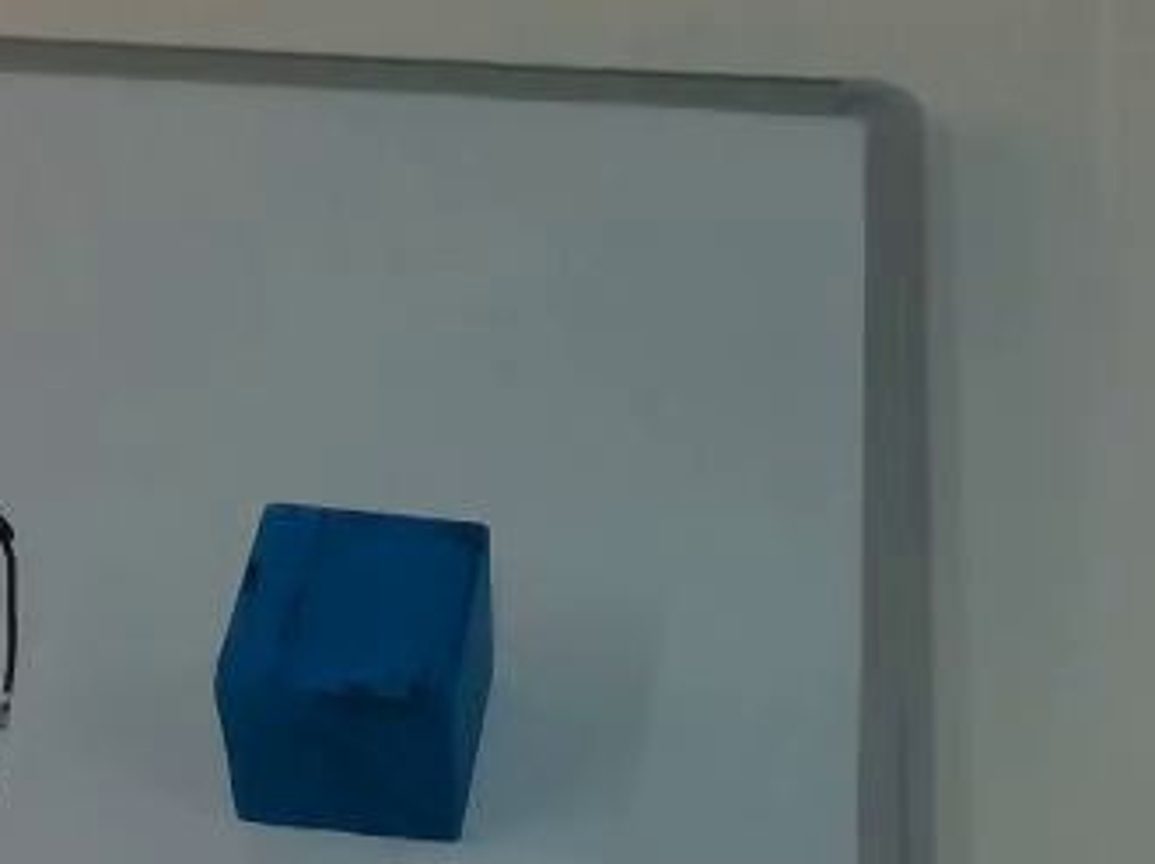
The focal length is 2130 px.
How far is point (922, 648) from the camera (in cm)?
49.7
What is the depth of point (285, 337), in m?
0.57
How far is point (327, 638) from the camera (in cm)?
43.1
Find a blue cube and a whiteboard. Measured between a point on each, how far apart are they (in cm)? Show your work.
Blue cube: at (358, 655), depth ≈ 42.8 cm
Whiteboard: at (85, 313), depth ≈ 57.2 cm
Difference across the image ≈ 12.9 cm
Depth difference = 57.2 − 42.8 = 14.4 cm
Total distance = √(difference across the image² + depth difference²) = √(12.9² + 14.4²) = 19.3 cm
